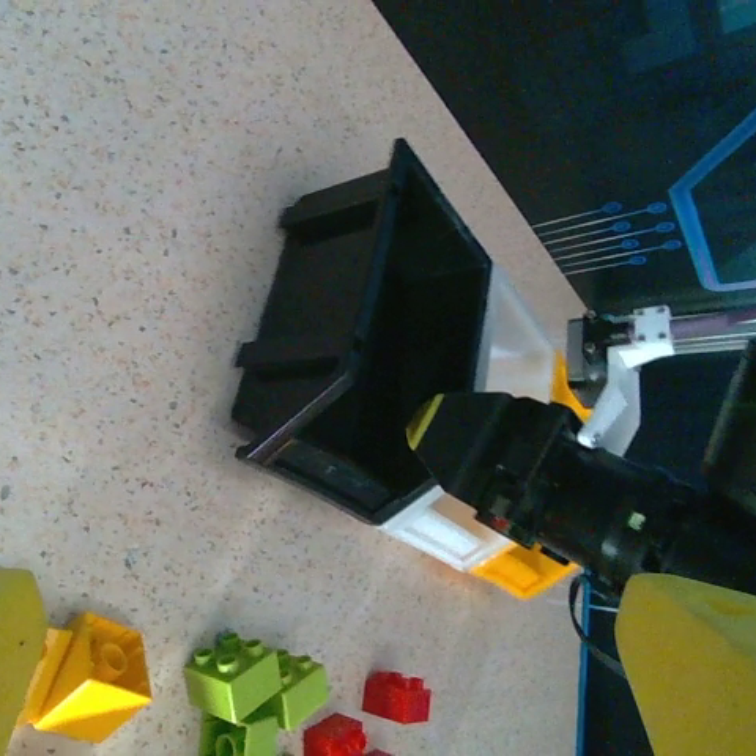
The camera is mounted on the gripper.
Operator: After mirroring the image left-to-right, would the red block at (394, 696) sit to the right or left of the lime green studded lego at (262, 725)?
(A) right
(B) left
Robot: B
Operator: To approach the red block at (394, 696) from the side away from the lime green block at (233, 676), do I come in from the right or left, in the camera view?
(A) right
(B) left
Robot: A
